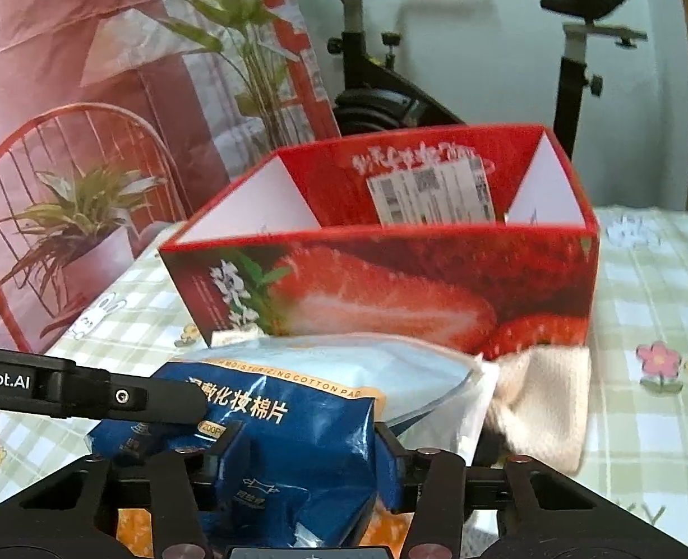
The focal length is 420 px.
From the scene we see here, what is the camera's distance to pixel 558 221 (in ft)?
0.844

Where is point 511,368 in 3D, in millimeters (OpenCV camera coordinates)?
(104, 52, 240)

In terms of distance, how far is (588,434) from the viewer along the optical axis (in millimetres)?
225

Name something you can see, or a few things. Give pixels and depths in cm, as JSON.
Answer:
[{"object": "box", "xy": [384, 278], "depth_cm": 25.2}, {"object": "floral sheet", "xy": [46, 82], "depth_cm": 49.7}, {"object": "exercise bike", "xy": [384, 82], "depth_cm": 106.9}]

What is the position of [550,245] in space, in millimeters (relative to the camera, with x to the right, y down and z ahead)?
(110, -21, 203)

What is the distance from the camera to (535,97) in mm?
1095

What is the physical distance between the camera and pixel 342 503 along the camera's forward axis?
12.0 cm

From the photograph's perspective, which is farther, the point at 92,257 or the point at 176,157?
the point at 176,157

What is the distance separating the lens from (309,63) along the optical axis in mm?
982

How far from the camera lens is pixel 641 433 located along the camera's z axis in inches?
8.29

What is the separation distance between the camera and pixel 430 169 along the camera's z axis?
42.7 cm

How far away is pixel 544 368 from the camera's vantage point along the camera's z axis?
0.225 m

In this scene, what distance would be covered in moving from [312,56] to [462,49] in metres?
0.489

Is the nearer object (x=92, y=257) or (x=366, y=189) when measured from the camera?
(x=366, y=189)

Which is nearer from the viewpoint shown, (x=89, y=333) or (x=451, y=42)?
(x=89, y=333)

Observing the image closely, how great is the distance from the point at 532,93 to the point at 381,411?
1.269m

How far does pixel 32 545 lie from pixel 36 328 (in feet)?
2.226

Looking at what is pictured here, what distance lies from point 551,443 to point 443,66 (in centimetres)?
127.9
